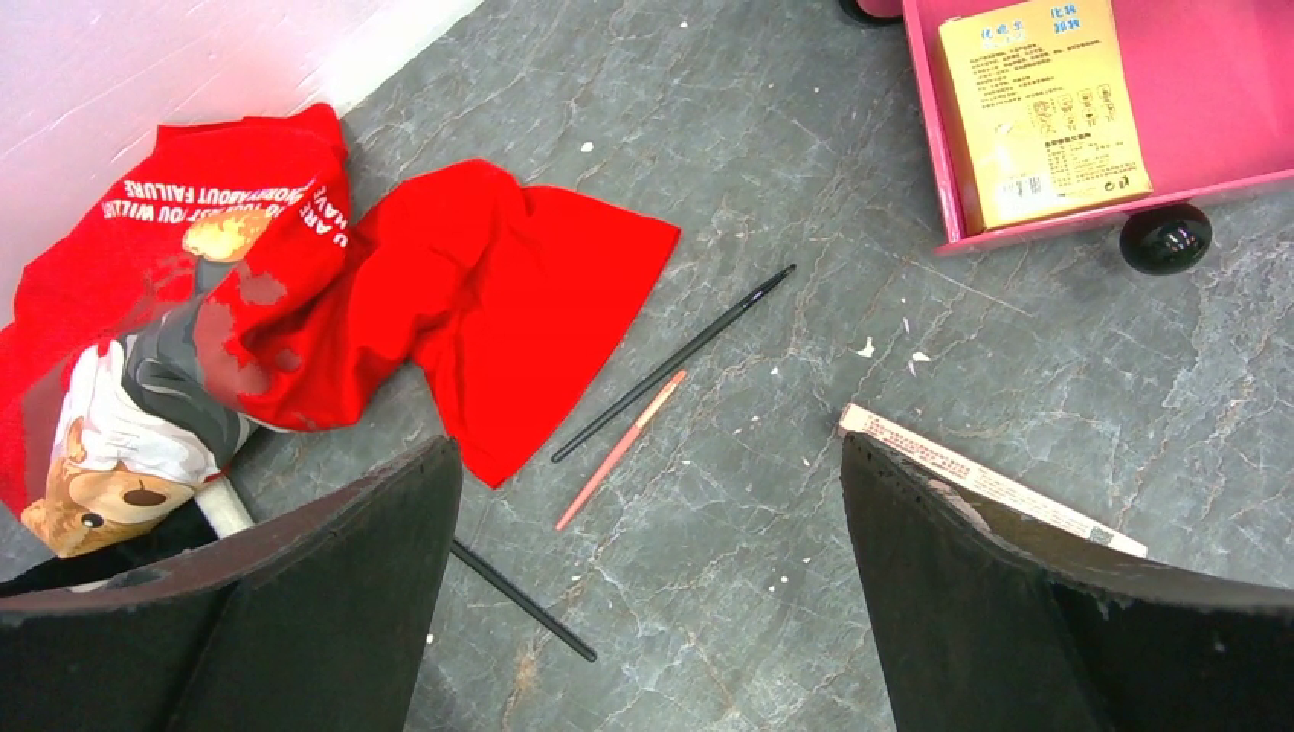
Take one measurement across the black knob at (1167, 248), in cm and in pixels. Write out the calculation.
True span: about 2.7 cm
Edges: (1159, 209), (1173, 273)
Apparent span = sqrt((1173 - 1159)^2 + (273 - 209)^2) = 66 px
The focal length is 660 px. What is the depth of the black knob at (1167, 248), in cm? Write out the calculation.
Depth = focal length * true span / apparent span = 660 * 2.7 / 66 = 27.0 cm
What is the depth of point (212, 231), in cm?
35.6
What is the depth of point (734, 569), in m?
0.313
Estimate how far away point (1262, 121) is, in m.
0.275
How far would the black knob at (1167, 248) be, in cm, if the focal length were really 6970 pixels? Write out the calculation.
Depth = focal length * true span / apparent span = 6970 * 2.7 / 66 = 285.1 cm
